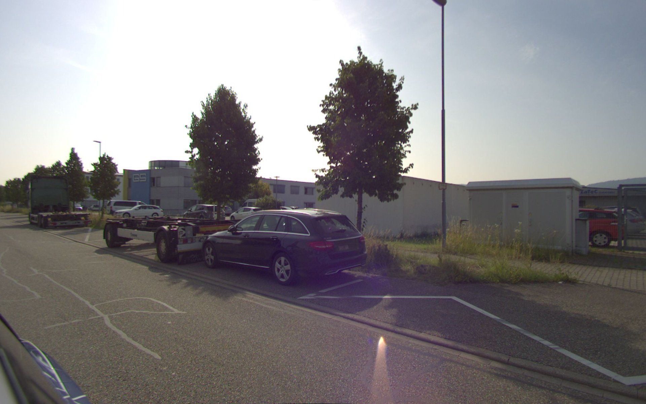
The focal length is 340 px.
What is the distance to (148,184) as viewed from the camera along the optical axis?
52.1 meters

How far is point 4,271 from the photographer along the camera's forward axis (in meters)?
7.98

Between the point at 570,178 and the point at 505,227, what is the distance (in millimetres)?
2257

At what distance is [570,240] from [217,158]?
1174 cm

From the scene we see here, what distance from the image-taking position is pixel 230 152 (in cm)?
1283

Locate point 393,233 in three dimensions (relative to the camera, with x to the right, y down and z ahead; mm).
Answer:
(3736, 1594, 16715)

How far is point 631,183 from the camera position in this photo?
1087 centimetres

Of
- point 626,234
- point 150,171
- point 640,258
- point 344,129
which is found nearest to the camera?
point 344,129

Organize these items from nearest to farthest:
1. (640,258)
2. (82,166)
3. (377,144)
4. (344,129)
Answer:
(344,129)
(377,144)
(640,258)
(82,166)

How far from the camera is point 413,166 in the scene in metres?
9.02

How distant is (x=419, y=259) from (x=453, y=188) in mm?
13622

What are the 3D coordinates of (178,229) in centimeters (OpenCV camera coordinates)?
(-390, 77, 935)

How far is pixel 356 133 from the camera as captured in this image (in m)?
7.82

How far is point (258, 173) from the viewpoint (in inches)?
547

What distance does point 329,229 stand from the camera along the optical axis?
6.30m

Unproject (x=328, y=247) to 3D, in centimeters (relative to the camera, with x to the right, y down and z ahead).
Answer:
(20, 85, 624)

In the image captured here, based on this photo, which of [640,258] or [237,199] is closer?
[640,258]

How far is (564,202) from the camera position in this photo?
9.87m

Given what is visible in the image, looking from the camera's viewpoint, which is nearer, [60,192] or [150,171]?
[60,192]

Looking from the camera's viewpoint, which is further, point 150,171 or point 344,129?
point 150,171

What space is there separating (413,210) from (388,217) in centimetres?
133

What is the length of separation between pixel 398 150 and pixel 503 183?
4243mm

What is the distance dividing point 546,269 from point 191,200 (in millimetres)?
50153
